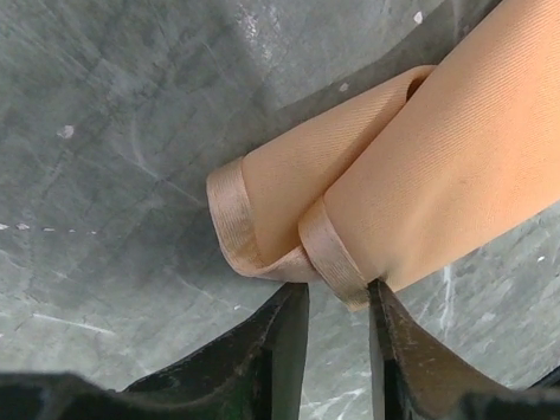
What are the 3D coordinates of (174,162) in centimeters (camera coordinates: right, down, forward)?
(-2.3, -1.0, 12.0)

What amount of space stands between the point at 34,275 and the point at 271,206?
0.189ft

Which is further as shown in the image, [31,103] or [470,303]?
[470,303]

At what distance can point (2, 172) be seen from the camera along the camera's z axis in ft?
0.360

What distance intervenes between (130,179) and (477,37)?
3.24 inches

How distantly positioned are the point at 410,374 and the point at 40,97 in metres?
0.084

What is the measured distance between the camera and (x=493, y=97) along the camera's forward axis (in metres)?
0.107

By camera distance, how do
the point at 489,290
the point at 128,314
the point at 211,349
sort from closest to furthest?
the point at 211,349 → the point at 128,314 → the point at 489,290

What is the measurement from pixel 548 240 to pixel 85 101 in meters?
0.168

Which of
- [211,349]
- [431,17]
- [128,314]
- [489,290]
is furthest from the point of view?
[489,290]

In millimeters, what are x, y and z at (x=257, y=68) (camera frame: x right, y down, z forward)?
(-4, -30, 112)

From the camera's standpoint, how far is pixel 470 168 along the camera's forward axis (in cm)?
11.4

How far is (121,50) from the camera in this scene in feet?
0.335

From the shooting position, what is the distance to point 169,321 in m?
0.149

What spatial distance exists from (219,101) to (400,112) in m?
0.040

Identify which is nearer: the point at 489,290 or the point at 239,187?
the point at 239,187

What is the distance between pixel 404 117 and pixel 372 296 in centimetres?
4.3

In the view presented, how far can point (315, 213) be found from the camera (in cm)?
11.5

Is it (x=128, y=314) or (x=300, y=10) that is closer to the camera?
(x=300, y=10)

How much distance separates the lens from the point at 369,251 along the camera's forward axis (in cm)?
11.5

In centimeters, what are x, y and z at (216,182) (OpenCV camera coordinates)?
(-1.3, -0.6, 11.6)

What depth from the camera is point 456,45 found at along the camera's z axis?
4.81 inches

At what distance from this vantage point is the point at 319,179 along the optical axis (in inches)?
4.53
